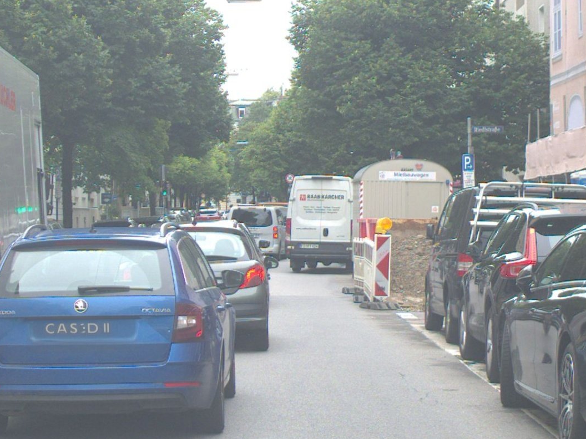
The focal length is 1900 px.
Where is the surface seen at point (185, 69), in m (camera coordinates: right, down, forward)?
(-3.04, -4.23, 53.73)

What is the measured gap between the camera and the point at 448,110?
56.6 metres

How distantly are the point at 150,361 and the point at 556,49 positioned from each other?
1848 inches

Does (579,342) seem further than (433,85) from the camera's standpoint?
No

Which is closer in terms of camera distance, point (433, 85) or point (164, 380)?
point (164, 380)

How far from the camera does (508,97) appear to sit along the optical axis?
58046 mm

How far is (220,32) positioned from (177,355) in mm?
42471

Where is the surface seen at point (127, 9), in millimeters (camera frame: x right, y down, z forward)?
(-3661, -4651, 42147)

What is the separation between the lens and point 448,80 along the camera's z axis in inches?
2231

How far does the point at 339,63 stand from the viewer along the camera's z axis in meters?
57.7

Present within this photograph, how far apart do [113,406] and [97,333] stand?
0.46 metres

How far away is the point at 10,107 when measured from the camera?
2413 centimetres

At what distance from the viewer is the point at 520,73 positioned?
5793 cm

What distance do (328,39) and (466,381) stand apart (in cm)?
4124

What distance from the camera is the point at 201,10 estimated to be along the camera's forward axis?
45.1 metres

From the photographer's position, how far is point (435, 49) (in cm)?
5739

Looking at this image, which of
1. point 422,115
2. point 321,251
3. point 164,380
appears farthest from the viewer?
point 422,115

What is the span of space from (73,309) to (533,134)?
155ft

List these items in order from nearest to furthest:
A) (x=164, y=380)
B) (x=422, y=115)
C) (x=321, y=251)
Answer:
(x=164, y=380), (x=321, y=251), (x=422, y=115)

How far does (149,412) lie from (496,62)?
153 feet

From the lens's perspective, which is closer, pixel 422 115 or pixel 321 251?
pixel 321 251

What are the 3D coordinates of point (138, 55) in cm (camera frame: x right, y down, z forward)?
(-364, -386, 4470)

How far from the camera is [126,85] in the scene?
4646 cm
